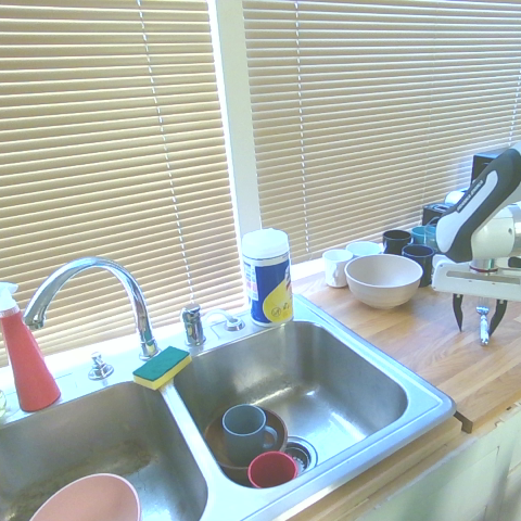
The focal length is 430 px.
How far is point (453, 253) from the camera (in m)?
0.738
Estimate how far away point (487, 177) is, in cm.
62.4
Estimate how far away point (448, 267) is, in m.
0.904
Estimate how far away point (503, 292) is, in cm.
87.8
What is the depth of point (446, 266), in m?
0.905
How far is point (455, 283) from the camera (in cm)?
91.2
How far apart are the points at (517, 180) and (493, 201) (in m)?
0.047
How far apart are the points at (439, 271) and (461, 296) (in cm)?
7.5
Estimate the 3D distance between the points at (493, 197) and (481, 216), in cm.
4.5
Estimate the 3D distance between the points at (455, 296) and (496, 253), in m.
0.215
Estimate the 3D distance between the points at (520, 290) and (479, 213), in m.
0.303
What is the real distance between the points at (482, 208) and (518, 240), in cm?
13.2
